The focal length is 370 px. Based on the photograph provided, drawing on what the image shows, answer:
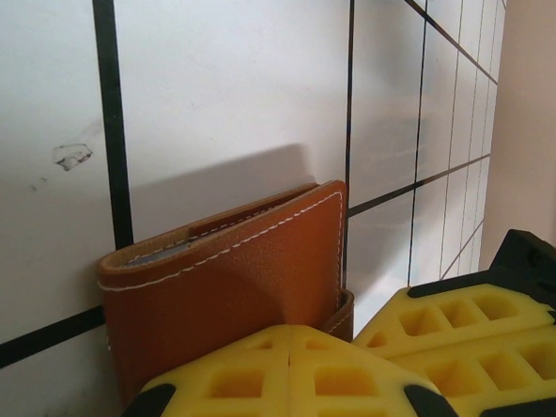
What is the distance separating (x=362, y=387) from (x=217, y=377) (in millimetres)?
28

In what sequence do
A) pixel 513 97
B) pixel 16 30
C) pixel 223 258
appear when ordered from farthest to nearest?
pixel 513 97 → pixel 223 258 → pixel 16 30

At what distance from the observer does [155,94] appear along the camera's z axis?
0.075 m

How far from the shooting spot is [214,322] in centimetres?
7.6

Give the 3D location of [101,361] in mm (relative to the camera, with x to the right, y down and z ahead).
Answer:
(-34, 30, 72)

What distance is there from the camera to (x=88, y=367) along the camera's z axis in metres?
0.070

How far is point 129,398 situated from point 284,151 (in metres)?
0.075

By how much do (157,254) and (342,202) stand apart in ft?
0.184

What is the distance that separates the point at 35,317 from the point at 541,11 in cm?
69.1

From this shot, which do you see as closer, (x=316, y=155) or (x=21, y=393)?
(x=21, y=393)

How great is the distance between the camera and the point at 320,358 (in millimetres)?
73

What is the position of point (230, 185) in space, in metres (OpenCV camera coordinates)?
(-0.012, -0.006, 0.096)

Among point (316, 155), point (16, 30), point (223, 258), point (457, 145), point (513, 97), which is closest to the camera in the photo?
point (16, 30)

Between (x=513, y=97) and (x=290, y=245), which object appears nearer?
(x=290, y=245)

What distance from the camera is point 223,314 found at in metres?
0.077

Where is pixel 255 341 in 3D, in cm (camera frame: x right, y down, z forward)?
(-0.5, 2.9, 8.1)

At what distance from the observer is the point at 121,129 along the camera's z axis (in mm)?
70

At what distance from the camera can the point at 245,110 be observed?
0.097 meters

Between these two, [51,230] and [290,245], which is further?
[290,245]

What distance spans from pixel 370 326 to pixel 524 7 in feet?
2.054

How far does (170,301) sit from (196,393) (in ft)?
0.053

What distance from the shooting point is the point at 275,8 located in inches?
4.03

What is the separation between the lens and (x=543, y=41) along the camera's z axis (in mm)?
527
